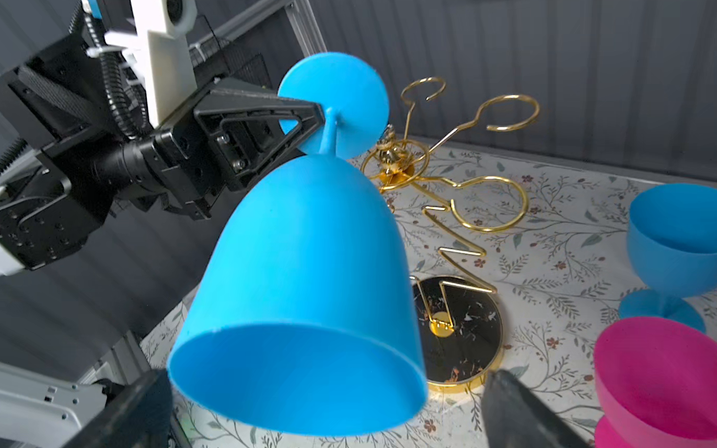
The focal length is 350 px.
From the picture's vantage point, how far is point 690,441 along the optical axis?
26.2cm

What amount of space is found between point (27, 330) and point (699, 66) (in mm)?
1129

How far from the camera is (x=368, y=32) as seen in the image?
2.512 feet

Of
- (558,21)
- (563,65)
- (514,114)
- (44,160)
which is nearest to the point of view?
(44,160)

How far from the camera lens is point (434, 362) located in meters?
0.492

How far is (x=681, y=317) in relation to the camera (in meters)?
0.455

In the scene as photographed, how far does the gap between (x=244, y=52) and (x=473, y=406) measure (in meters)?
0.763

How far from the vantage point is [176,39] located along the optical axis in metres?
0.210

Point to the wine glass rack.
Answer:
[463,333]

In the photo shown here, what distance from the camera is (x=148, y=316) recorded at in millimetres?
781

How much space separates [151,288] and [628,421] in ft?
2.677

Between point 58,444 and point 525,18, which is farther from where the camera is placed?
point 525,18

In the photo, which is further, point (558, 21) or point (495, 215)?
point (495, 215)

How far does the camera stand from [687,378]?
0.318 metres

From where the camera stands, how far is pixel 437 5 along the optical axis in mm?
625

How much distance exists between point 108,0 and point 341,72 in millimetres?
138

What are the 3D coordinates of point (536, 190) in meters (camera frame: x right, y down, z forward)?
(0.307, -0.059, 0.643)

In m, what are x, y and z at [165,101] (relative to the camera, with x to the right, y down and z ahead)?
(-0.128, -0.077, 0.216)
